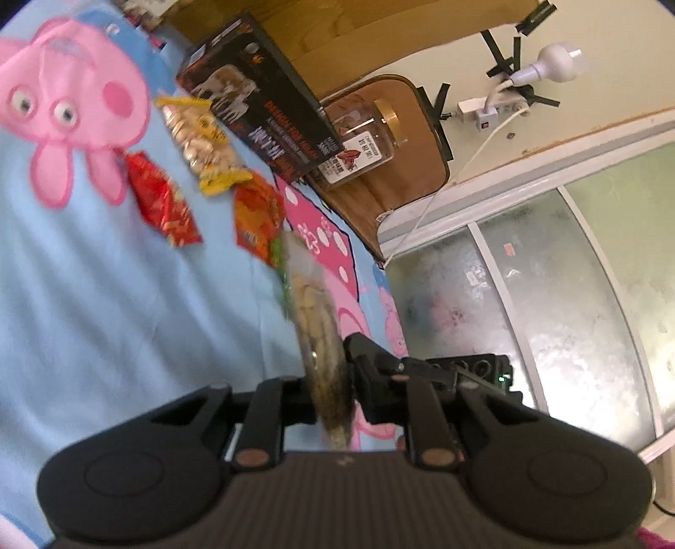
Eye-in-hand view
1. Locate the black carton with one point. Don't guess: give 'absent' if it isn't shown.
(257, 101)
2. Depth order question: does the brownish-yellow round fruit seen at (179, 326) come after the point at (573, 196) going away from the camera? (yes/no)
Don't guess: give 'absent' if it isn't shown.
absent
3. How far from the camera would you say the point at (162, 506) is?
4.0 cm.
